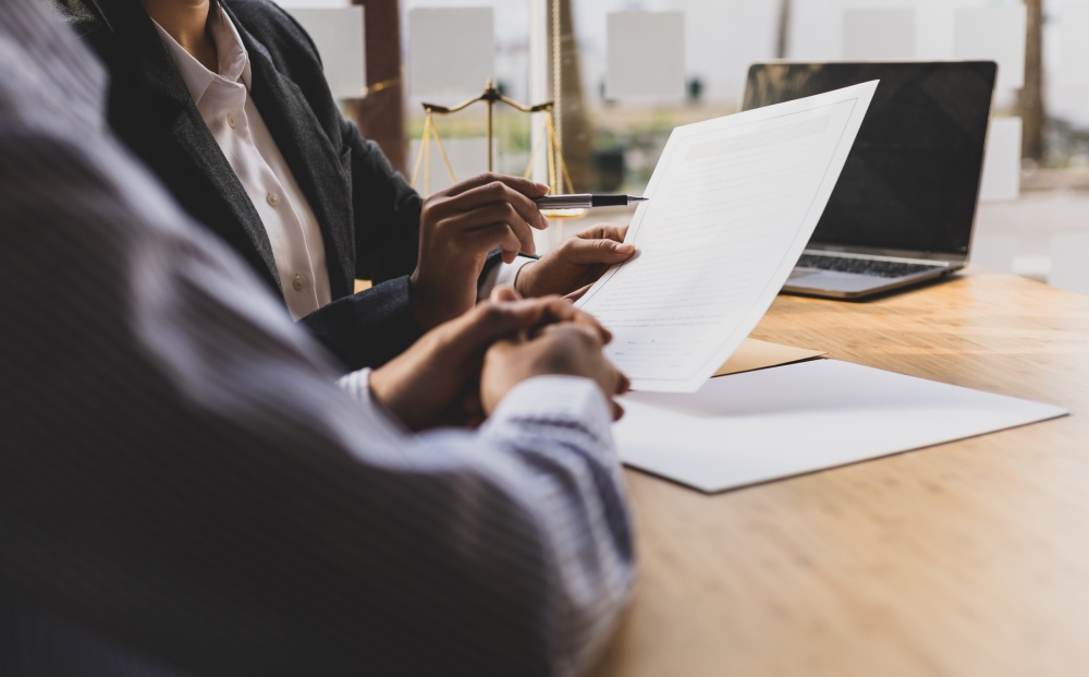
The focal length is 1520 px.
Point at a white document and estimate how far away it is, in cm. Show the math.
Pixel: (803, 422)
Endpoints: (616, 438), (1064, 409)
Size in pixels = sqrt((1064 - 616)**2 + (438 - 409)**2) = 449 px
Physical size ~ 30.6 cm
Distance from the camera = focal length * physical size / size in pixels = 1520 * 30.6 / 449 = 103.6 cm
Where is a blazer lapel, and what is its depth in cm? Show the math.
Pixel: (305, 157)
Endpoints: (224, 4), (351, 292)
Size in pixels = sqrt((351 - 224)**2 + (292 - 4)**2) = 315 px
Physical size ~ 30.0 cm
Distance from the camera = focal length * physical size / size in pixels = 1520 * 30.0 / 315 = 144.8 cm
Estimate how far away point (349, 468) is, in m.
0.766
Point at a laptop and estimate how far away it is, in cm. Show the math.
Pixel: (892, 172)
Endpoints: (872, 294), (907, 61)
Size in pixels = sqrt((907 - 872)**2 + (294 - 61)**2) = 236 px
Physical size ~ 24.5 cm
Distance from the camera = focal length * physical size / size in pixels = 1520 * 24.5 / 236 = 157.8 cm
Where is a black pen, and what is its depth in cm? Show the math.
Pixel: (586, 201)
Endpoints: (537, 203), (649, 198)
Size in pixels = sqrt((649 - 537)**2 + (203 - 198)**2) = 112 px
Physical size ~ 9.2 cm
Distance from the camera = focal length * physical size / size in pixels = 1520 * 9.2 / 112 = 124.9 cm
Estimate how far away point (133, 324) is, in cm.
75.3
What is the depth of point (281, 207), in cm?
141.2
